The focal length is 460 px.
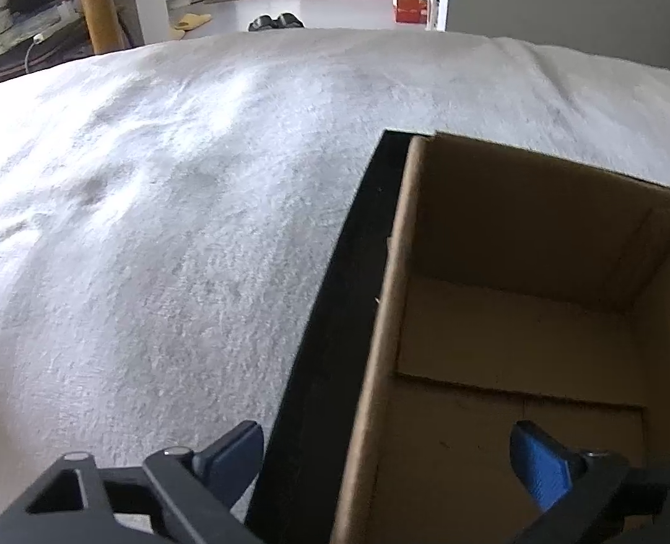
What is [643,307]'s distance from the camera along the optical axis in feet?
0.680

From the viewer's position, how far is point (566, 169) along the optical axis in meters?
0.182

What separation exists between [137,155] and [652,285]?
0.420m

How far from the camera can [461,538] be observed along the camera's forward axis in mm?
158

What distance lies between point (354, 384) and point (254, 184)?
187mm

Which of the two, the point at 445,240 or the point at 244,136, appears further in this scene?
the point at 244,136

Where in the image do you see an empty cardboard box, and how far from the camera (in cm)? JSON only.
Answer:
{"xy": [524, 351], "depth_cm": 21.3}

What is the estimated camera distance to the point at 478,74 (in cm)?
48.4

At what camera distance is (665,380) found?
17.1cm

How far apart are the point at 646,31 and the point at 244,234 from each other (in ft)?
5.296

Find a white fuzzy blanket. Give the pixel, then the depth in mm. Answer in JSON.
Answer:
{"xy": [146, 202], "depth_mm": 337}

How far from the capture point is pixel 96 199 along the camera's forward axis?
0.353 meters

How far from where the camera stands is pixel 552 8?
1.200 meters

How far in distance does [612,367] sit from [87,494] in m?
0.231

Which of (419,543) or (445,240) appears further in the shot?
(445,240)

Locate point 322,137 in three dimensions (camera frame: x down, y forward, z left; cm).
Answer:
(-11.7, 38.9, 1.3)

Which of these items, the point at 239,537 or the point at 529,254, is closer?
the point at 239,537

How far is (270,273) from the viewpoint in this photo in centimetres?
27.1

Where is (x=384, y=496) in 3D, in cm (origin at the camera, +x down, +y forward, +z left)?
(9.2, 17.3, -1.9)
